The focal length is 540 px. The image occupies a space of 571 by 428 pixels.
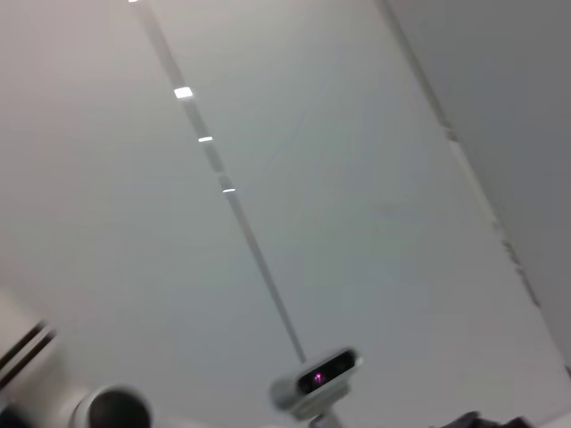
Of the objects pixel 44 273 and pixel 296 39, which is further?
pixel 296 39

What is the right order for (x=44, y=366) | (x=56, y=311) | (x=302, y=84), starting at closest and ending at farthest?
(x=44, y=366)
(x=56, y=311)
(x=302, y=84)

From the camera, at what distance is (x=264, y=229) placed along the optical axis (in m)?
0.894

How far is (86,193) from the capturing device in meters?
0.858

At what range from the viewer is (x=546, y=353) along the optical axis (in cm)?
92.8

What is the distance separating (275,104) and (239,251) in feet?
0.852

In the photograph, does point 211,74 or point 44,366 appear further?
point 211,74

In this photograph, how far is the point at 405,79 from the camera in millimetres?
975

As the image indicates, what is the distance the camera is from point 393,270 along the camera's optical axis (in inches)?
36.01

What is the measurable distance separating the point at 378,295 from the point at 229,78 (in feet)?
1.461

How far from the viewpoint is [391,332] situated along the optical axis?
2.945 ft

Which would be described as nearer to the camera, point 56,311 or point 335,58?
point 56,311

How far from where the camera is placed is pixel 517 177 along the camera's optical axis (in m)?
0.882

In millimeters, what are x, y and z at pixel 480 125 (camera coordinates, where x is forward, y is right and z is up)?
(906, 314, 150)

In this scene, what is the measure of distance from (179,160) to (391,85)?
39.7cm

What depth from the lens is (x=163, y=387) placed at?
83.2cm

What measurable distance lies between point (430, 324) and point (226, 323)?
13.40 inches

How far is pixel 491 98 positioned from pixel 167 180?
1.760ft

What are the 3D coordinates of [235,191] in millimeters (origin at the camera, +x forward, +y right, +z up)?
(896, -93, 40)

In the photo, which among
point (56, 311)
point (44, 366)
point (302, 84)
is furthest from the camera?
point (302, 84)

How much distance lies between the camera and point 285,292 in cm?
88.2

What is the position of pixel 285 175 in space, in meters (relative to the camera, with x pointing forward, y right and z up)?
(0.913, -0.011, 0.068)

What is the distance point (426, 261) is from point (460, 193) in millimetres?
138
